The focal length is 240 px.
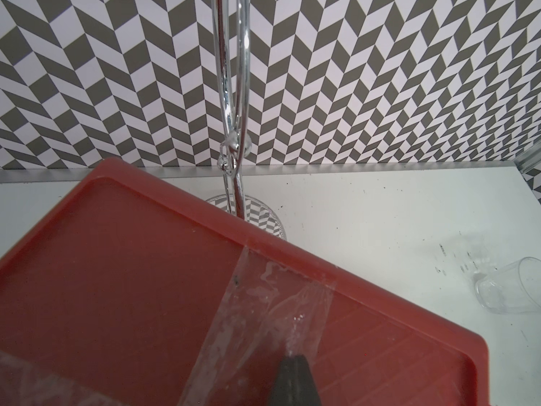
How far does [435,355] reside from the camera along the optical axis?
105 mm

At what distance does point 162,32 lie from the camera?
26.9cm

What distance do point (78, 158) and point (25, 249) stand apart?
1.148 ft

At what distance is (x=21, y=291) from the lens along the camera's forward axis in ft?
0.301

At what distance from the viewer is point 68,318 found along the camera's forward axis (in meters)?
0.090

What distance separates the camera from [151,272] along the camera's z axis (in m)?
0.102

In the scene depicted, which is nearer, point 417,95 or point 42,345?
point 42,345

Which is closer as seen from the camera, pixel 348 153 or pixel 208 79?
pixel 208 79

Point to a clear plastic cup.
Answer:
[521, 286]

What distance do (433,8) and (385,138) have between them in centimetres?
20.0

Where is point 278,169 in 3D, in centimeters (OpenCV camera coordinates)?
(1.4, -5.8, 45.7)

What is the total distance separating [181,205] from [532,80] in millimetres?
629

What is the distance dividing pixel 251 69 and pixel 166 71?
0.348 feet

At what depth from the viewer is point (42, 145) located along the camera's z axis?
1.136 feet

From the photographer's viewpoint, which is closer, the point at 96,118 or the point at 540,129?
the point at 96,118

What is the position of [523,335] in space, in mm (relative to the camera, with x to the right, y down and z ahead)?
(406, 200, 391)

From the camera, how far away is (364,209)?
0.444 metres

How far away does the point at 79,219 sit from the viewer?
4.26 inches
